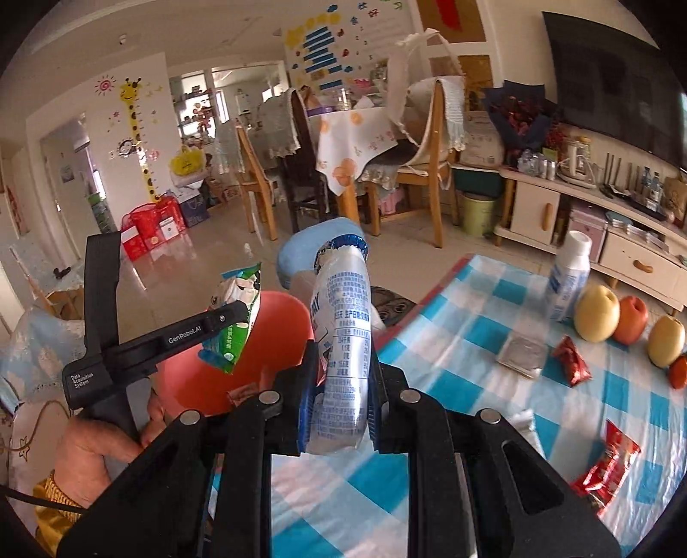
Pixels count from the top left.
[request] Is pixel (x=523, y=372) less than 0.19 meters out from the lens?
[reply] no
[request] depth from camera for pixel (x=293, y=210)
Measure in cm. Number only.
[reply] 173.0
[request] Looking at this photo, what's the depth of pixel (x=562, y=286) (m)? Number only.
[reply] 0.265
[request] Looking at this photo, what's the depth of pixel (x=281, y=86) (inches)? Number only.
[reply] 144.2
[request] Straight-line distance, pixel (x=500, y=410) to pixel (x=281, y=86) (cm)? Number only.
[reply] 511.3
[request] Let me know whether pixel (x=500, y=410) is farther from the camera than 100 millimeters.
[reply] yes
